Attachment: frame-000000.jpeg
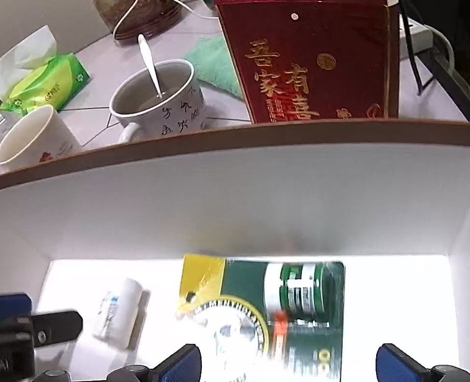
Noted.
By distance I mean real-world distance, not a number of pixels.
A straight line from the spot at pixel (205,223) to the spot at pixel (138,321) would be nine centimetres long.
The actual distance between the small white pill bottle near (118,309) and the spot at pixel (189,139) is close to thirteen centimetres.
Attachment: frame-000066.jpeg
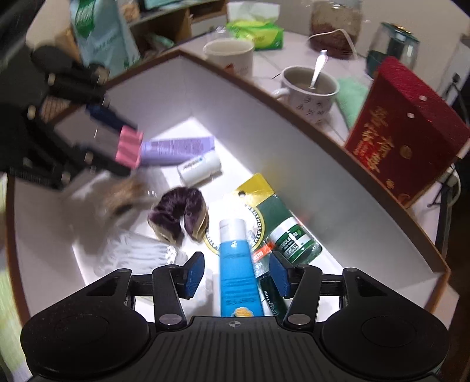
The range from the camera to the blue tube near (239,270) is eighteen centimetres.
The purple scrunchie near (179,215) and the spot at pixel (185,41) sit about sixty centimetres from each other.
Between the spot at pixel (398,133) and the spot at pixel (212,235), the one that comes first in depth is the spot at pixel (398,133).
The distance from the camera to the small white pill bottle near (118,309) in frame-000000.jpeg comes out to twenty-three centimetres.
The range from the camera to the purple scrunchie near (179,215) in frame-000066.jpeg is twenty-one centimetres.
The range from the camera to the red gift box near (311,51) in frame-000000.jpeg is twenty-one centimetres.
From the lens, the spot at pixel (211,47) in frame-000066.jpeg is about thirty-one centimetres away.
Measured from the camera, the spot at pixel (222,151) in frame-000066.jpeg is twenty-eight centimetres away.
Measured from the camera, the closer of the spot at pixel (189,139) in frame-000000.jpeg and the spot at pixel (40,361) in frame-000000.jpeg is the spot at pixel (189,139) in frame-000000.jpeg.
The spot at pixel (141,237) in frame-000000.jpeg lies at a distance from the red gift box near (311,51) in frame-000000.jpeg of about seventeen centimetres.
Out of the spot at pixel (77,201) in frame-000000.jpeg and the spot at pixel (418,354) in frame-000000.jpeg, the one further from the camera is the spot at pixel (77,201) in frame-000000.jpeg.
